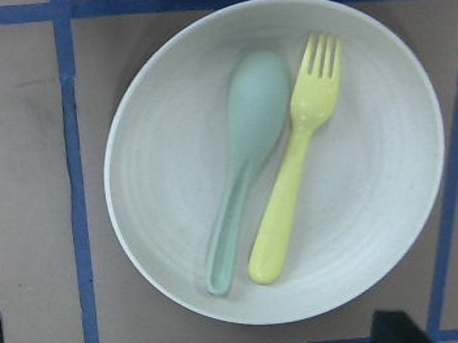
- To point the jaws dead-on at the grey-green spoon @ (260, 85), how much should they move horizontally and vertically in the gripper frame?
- 5.1 cm right, 5.1 cm up
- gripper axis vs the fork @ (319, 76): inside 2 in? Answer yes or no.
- No
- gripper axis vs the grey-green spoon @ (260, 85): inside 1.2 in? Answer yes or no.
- No
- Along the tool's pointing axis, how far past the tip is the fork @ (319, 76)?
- 20.3 cm
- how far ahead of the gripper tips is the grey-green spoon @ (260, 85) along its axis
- 20.7 cm
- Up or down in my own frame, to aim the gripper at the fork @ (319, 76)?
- Up
